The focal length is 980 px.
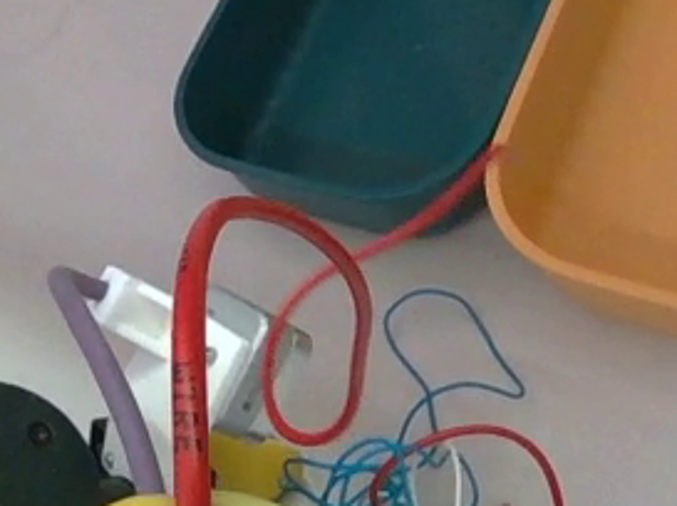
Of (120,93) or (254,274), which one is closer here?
(254,274)

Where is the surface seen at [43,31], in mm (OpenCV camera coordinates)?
(-200, -151, 636)

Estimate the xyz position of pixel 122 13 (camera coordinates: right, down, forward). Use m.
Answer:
(-0.141, -0.157, 0.618)

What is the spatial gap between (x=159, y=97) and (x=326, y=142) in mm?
120

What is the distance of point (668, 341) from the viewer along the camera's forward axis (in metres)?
0.422

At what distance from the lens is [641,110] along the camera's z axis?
0.467 metres

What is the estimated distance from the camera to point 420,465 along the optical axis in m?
0.429

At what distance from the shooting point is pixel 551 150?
452mm

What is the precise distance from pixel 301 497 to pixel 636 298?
0.542ft

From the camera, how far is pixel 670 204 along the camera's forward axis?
44.3 cm

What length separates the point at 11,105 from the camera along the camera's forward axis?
0.613 meters

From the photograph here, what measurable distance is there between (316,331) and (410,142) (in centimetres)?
10.7

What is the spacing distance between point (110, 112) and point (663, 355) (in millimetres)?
337

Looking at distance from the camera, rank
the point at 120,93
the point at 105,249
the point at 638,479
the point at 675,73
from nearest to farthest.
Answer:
the point at 638,479 < the point at 675,73 < the point at 105,249 < the point at 120,93

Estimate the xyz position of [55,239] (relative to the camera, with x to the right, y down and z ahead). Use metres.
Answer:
(-0.164, -0.008, 0.550)

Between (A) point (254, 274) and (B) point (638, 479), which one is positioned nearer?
(B) point (638, 479)

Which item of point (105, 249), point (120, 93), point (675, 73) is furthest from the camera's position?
point (120, 93)

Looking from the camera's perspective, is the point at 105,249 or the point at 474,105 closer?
the point at 474,105

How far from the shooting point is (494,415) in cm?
43.0

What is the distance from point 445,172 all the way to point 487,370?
0.090 m

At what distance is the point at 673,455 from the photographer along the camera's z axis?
0.403 m

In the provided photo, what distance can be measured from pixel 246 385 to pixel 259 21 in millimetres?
263

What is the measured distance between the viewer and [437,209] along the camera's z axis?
42.9 cm
